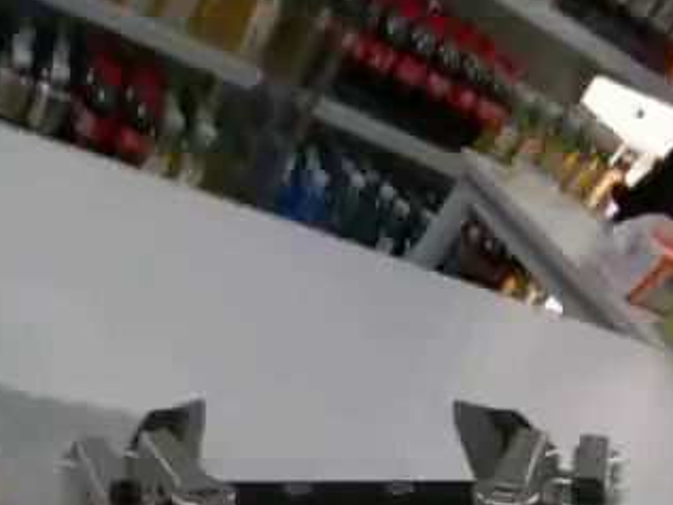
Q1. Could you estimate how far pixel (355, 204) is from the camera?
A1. roughly 151 centimetres

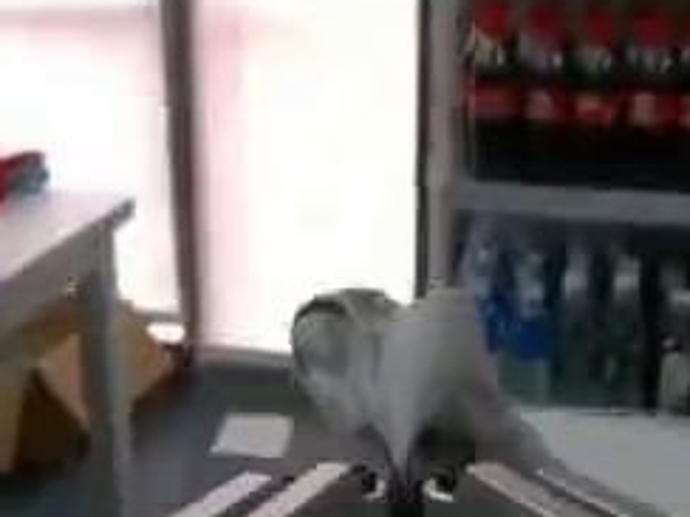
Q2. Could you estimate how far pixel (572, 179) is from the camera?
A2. roughly 131 centimetres

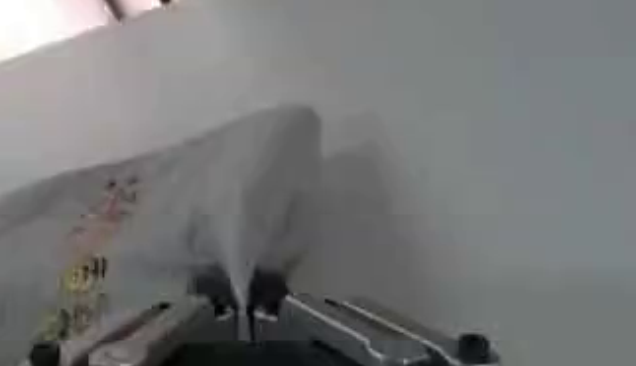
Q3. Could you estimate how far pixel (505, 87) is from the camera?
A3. roughly 30 centimetres

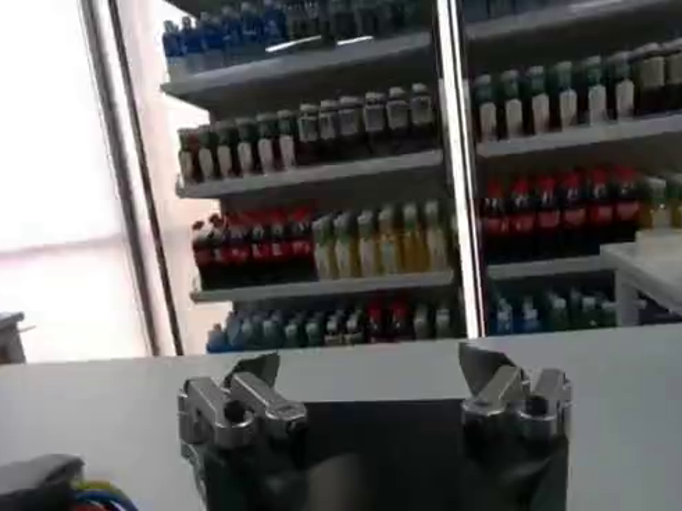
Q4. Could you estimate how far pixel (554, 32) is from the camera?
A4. roughly 132 centimetres

